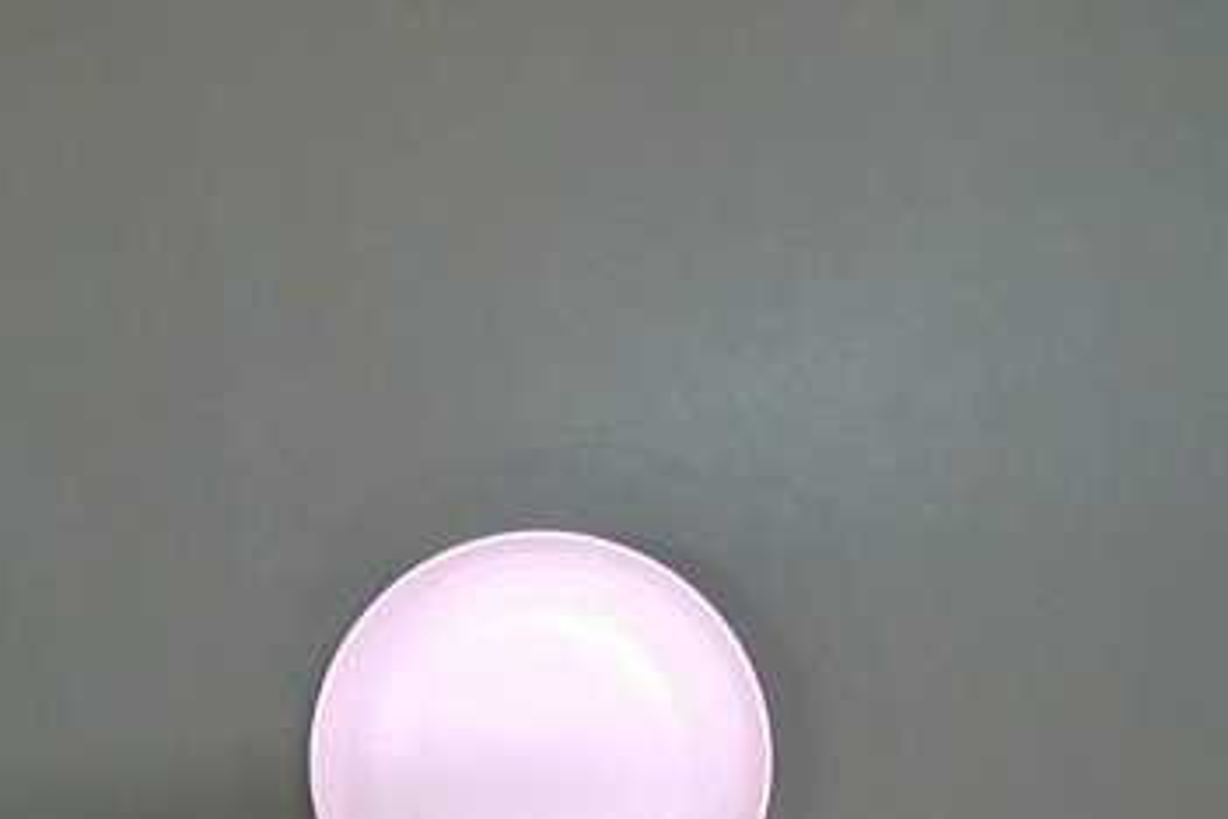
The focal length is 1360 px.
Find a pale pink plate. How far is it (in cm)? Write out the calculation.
Location: (540, 726)
Endpoints: (313, 761), (771, 761)
Size in pixels = 771 − 313 = 458 px
True size ≈ 19.7 cm
Depth = focal length × true size / size in pixels = 1360 × 19.7 / 458 = 58.5 cm
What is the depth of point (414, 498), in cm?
59.9
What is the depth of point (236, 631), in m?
0.598
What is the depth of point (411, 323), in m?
0.598
